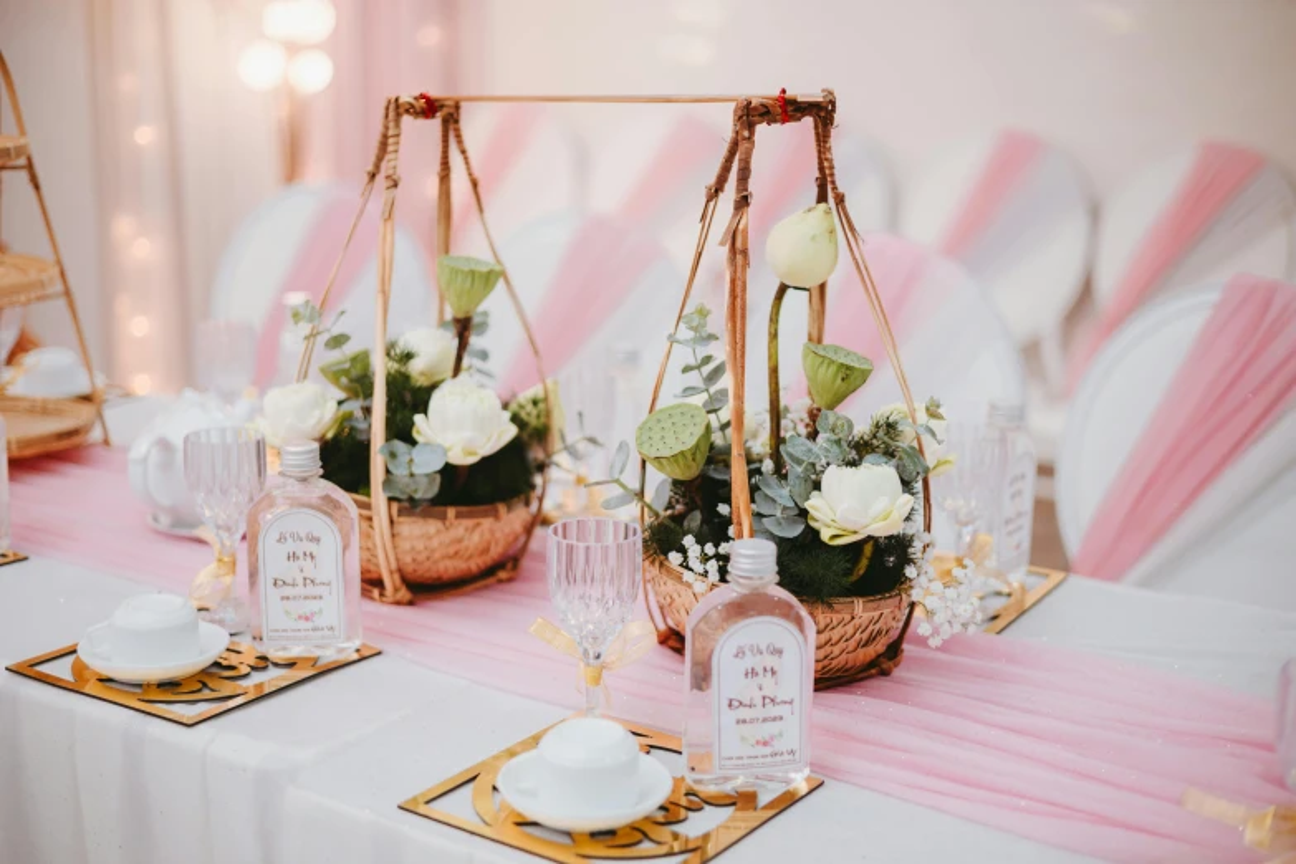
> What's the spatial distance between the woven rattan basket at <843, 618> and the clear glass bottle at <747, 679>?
0.5 ft
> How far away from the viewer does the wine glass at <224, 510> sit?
4.9 ft
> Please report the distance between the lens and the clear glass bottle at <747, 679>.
4.1 ft
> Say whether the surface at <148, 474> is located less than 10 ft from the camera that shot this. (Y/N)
Y
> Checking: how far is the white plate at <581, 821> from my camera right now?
3.9 ft
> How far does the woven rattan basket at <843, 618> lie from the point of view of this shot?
4.5 ft
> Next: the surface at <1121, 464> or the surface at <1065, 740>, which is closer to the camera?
the surface at <1065, 740>
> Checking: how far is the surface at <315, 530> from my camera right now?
4.7 ft
